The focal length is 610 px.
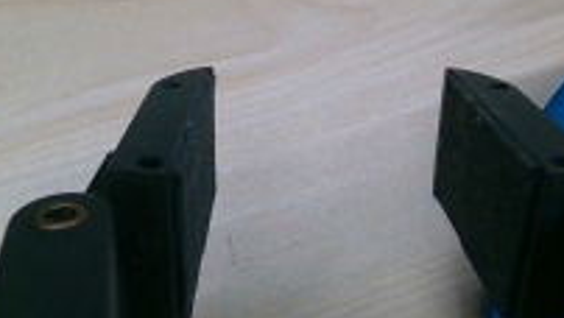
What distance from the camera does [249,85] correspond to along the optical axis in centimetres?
16.1

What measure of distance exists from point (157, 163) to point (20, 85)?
0.09m

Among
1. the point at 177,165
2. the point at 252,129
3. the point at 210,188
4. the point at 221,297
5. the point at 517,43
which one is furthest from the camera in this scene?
the point at 517,43

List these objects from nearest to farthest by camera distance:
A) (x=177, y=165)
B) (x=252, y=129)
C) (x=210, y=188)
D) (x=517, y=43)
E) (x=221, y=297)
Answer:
1. (x=177, y=165)
2. (x=210, y=188)
3. (x=221, y=297)
4. (x=252, y=129)
5. (x=517, y=43)

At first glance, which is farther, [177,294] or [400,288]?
[400,288]

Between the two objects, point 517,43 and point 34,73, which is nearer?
point 34,73

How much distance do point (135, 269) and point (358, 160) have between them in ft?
0.27

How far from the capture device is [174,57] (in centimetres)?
16.3

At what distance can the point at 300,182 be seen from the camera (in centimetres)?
14.9

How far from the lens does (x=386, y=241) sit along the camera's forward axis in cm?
14.4

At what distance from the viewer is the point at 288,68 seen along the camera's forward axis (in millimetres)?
165

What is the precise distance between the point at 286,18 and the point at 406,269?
0.08 metres

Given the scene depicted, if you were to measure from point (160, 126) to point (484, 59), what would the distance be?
0.382 feet

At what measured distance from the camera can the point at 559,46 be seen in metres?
0.18

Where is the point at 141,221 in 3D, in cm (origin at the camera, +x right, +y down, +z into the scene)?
(-1.8, 0.8, 7.9)

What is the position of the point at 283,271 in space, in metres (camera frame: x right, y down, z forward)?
(0.000, 0.025, 0.138)

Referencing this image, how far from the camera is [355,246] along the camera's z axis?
14.2 cm

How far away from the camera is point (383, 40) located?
0.17 meters

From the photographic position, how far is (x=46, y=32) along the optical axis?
0.536 ft

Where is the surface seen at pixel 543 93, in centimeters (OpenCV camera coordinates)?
(7.3, -1.9, 16.9)

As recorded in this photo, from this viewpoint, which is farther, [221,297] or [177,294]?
[221,297]

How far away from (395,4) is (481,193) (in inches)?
4.00

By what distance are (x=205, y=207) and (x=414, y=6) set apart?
108 millimetres
